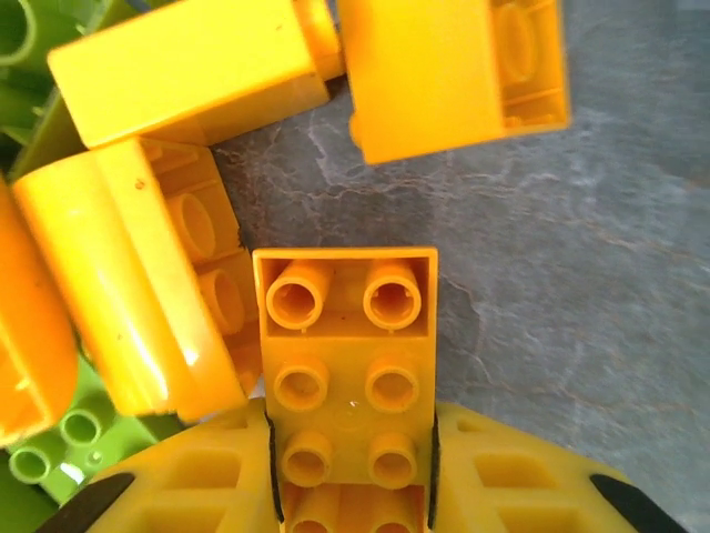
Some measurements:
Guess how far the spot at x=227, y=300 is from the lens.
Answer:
84 mm
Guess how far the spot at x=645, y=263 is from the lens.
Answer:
101 mm
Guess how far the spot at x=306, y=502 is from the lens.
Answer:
85 mm
